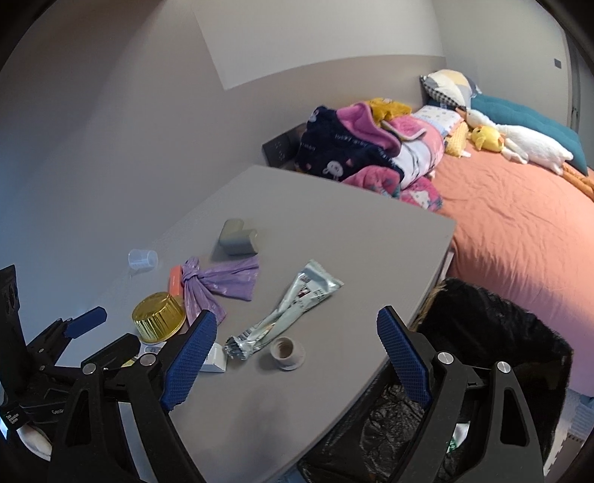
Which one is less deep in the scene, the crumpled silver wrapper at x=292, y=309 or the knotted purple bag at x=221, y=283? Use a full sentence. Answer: Looking at the crumpled silver wrapper at x=292, y=309 and the knotted purple bag at x=221, y=283, the camera sits closer to the crumpled silver wrapper.
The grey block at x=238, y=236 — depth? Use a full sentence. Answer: The distance between the lens and the grey block at x=238, y=236 is 0.326 m.
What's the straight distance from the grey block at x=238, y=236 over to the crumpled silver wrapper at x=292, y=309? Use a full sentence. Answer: The distance separating the grey block at x=238, y=236 and the crumpled silver wrapper at x=292, y=309 is roughly 0.144 m.
